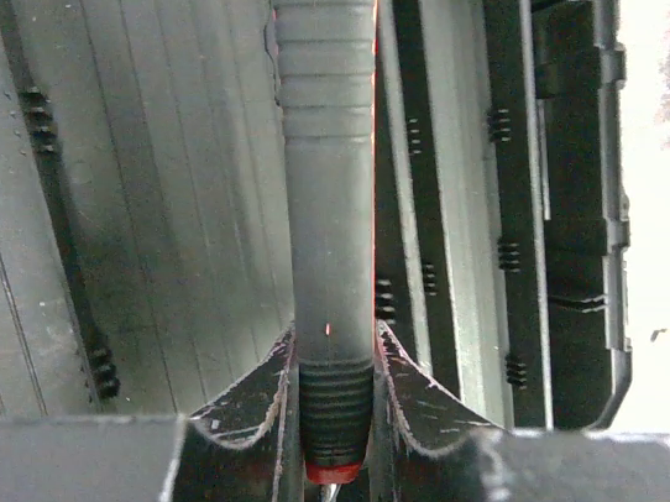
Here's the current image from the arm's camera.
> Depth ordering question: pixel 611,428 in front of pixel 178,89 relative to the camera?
Yes
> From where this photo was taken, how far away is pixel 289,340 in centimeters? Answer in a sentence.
The camera sees pixel 289,340 at a depth of 12.3 centimeters.
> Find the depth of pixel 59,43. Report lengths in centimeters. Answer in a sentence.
Pixel 59,43 lies at roughly 13.1 centimeters from the camera.
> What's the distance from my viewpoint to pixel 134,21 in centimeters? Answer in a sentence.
Along the camera's viewing axis, pixel 134,21 is 13.7 centimeters out.
